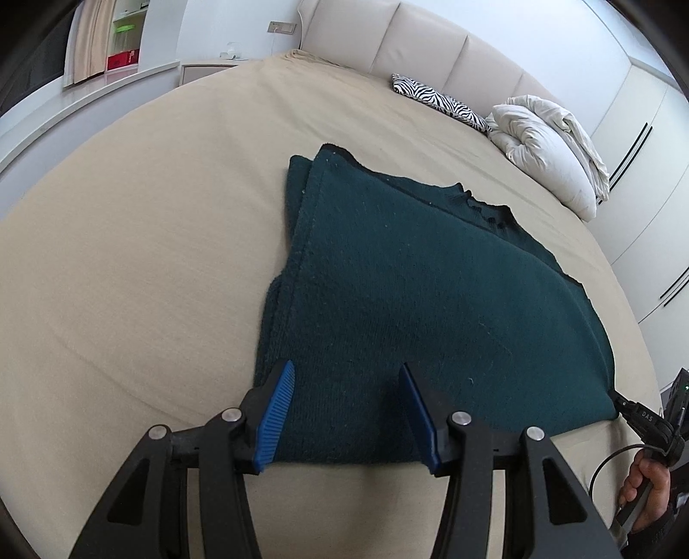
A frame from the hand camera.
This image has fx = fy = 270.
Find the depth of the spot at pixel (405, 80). Roughly 1.001 m.
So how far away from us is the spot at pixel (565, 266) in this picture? Roughly 0.384 m.
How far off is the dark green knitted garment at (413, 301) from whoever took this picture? Roughly 0.147 m.
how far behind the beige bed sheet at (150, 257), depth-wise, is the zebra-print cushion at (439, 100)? Roughly 0.852 m.
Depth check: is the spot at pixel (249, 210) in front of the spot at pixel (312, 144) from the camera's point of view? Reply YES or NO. YES.
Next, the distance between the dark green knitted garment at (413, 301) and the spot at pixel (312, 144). Roughly 0.264 m.
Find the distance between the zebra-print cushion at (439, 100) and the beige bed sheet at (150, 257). Roughly 1.441 m.
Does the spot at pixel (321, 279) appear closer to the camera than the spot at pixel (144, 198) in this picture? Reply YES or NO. YES.
